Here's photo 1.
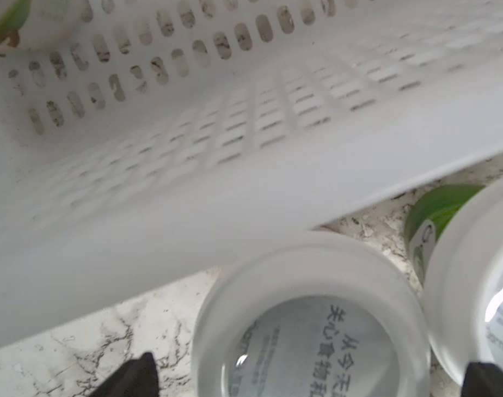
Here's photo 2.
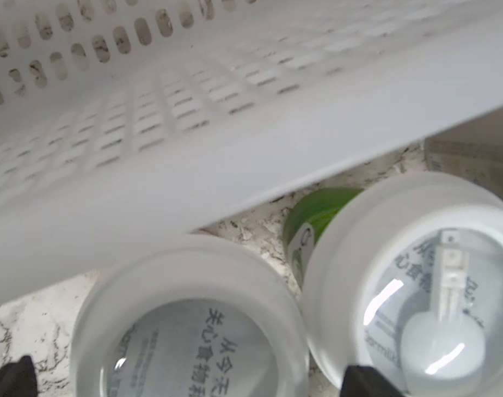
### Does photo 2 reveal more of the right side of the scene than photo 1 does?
Yes

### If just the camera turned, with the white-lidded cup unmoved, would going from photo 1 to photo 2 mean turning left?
No

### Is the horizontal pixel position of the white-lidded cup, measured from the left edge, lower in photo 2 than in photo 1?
Yes

